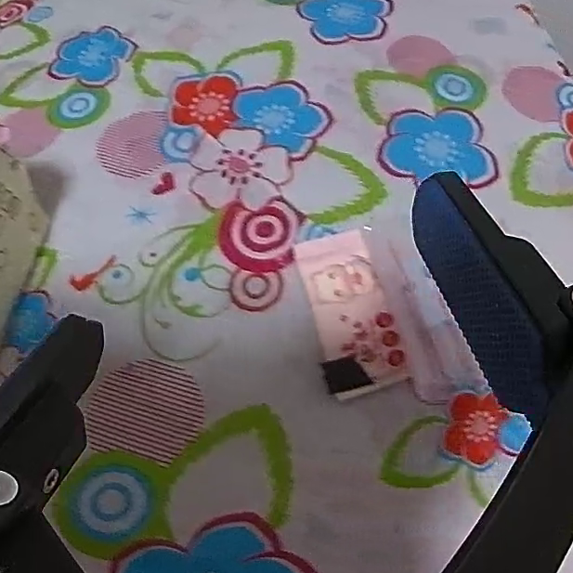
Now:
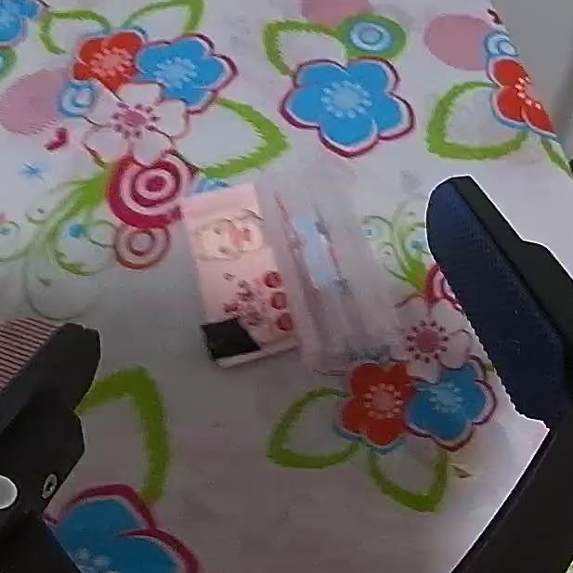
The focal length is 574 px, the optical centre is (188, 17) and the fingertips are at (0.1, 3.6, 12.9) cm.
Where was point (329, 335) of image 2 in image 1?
[437, 369]
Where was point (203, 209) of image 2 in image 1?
[316, 255]
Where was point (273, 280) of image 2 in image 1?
[384, 321]
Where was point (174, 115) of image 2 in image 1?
[277, 162]
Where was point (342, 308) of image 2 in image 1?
[448, 345]
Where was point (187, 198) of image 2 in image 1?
[297, 244]
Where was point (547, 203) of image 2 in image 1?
out of view
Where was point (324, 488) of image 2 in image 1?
[431, 504]
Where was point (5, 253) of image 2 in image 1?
[119, 295]
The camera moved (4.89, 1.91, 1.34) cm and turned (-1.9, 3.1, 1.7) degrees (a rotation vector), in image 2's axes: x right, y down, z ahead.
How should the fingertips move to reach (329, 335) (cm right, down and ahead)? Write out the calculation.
Same point in image 1: (437, 369)
Lens distortion: too large to triangulate
Estimated depth ≈ 21.0 cm
Right of the camera ≈ 6.0 cm
Down from the camera ≈ 13.4 cm
From the fingertips = (right, down, depth) − fingertips = (6.0, 13.4, 21.0) − (0.1, 3.6, 12.9) = (5.9, 9.8, 8.1) cm
Is that point where the fingertips would close? no
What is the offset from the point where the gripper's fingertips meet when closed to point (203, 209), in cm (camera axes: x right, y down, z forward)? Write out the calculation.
Same point in image 1: (316, 255)
Lens distortion: too large to triangulate
Estimated depth ≈ 27.8 cm
Right of the camera ≈ 0.8 cm
Down from the camera ≈ 9.7 cm
From the fingertips = (right, down, depth) − fingertips = (0.8, 9.7, 27.8) − (0.1, 3.6, 12.9) = (0.7, 6.1, 14.9) cm
Is that point where the fingertips would close? no
